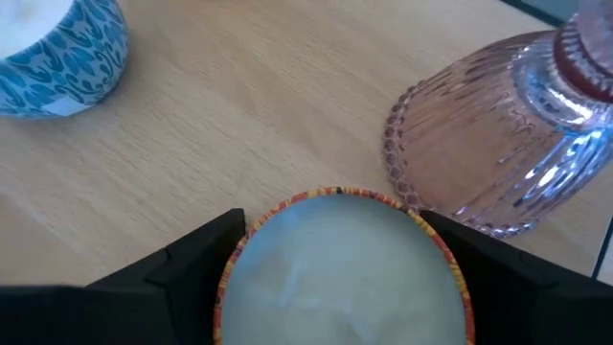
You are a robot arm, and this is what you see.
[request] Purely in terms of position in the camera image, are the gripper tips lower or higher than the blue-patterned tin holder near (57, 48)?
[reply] lower
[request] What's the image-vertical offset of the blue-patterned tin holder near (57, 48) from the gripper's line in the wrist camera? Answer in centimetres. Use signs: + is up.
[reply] 5.8
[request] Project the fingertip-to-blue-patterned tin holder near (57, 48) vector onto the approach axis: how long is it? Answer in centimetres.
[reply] 0.6
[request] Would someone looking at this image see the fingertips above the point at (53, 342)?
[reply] yes
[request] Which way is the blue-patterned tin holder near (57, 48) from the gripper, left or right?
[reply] left
